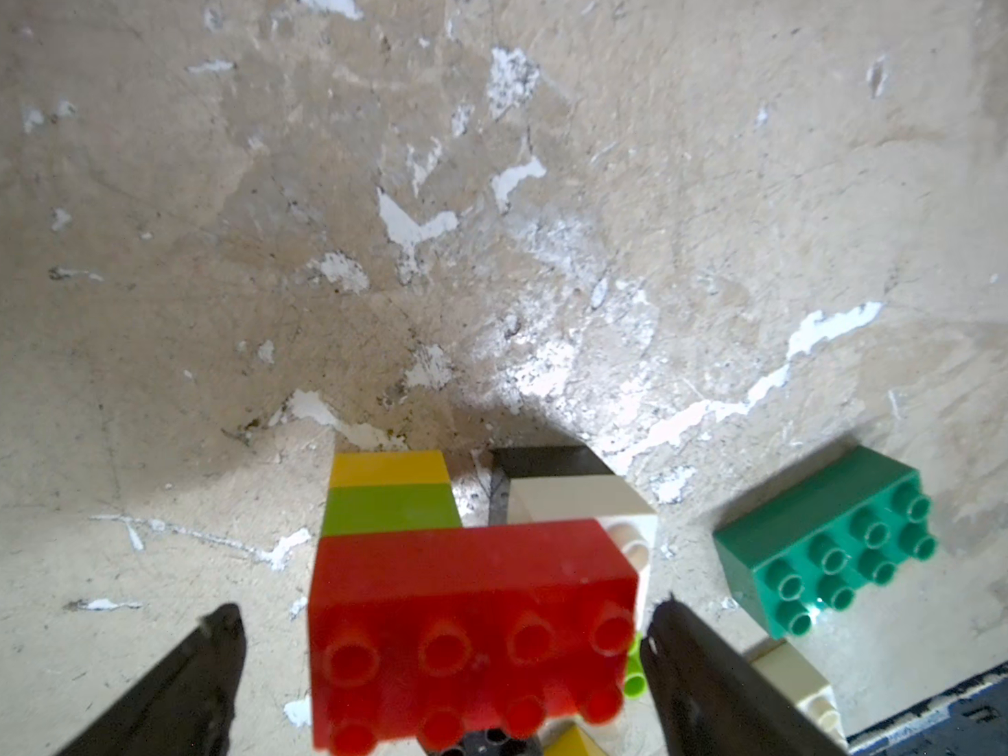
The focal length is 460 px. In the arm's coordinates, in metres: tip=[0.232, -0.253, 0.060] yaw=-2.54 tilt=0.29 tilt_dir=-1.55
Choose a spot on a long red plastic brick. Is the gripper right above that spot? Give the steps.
Long red plastic brick: at (474, 593)
Going straight down, the gripper lands at: (457, 630)
Offset right in the image ~ 0.001 m
Offset up in the image ~ 0.016 m
Image right, in the arm's axes = (cos(yaw), sin(yaw)) = (cos(-2.54), sin(-2.54)) = (-0.824, -0.566)
Image up, in the arm's axes = (-sin(yaw), cos(yaw)) = (0.566, -0.824)
Move = offset right * image right + offset up * image up = 0.001 * (-0.824, -0.566) + 0.016 * (0.566, -0.824) = (0.008, -0.014) m
Target = tip + move = (0.232, -0.253) + (0.008, -0.014) = (0.240, -0.267) m
Distance to move = sqrt(0.008**2 + (-0.014)**2) = 0.016 m
Lined up (within 0.02 m)? 0.016 < 0.02, so yes
